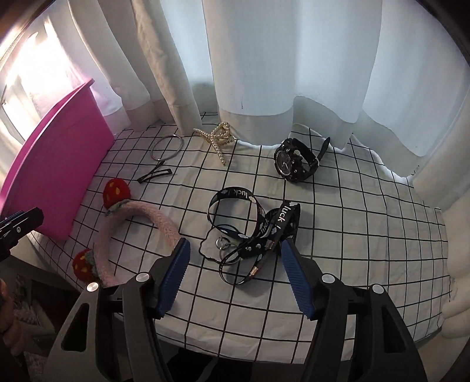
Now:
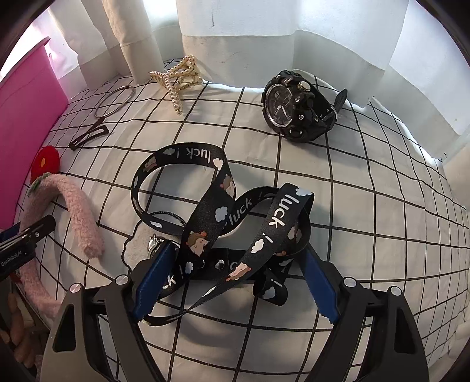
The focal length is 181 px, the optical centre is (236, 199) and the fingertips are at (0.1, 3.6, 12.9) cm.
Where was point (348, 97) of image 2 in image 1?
[331, 143]
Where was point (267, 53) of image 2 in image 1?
[275, 124]
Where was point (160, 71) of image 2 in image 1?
[204, 130]
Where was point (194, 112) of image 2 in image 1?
[232, 163]
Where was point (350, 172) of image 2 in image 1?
[327, 197]
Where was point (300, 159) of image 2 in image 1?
[296, 192]
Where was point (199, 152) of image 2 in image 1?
[240, 192]
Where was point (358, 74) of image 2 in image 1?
[337, 128]
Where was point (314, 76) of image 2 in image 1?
[308, 128]
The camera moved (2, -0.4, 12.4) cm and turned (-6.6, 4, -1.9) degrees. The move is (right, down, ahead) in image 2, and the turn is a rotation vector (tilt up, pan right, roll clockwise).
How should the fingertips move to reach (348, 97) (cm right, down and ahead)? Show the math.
In image 1: (331, 143)
Lens distortion: too large to triangulate
Depth ≈ 17.2 cm
Right of the camera ≈ 14.5 cm
Down from the camera ≈ -13.1 cm
From the fingertips = (right, down, depth) - fingertips = (14.5, -13.1, 17.2) - (0.1, 3.6, 12.9) = (14.4, -16.7, 4.3) cm
Would closing now pinch that exact spot? no
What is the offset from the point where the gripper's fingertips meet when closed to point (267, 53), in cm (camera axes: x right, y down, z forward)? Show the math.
In image 1: (275, 124)
Lens distortion: too large to triangulate
Depth ≈ 13.8 cm
Right of the camera ≈ 3.2 cm
Down from the camera ≈ -14.8 cm
From the fingertips = (right, down, depth) - fingertips = (3.2, -14.8, 13.8) - (0.1, 3.6, 12.9) = (3.1, -18.4, 0.9) cm
Would closing now pinch that exact spot? no
